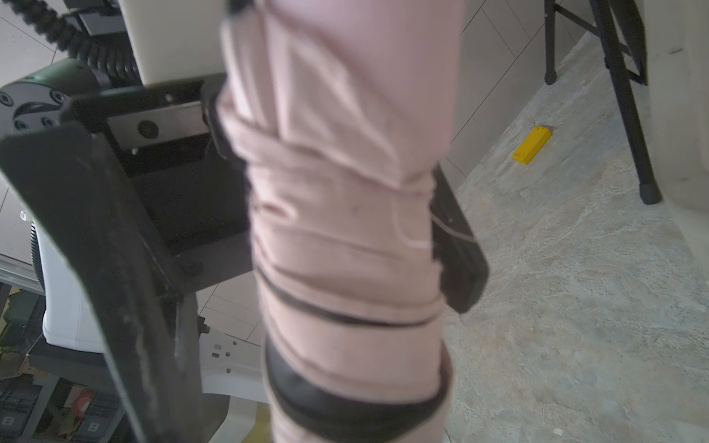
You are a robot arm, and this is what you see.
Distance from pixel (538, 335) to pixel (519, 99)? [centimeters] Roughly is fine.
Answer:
approx 45 cm
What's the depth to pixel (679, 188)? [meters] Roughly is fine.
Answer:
I'd say 0.14 m.
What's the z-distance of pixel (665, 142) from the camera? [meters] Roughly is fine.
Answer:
That's 0.16 m.
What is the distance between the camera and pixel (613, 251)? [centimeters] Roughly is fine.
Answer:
It's 37 cm away.
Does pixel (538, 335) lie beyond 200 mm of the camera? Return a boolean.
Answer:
True
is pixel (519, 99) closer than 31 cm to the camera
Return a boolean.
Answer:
False
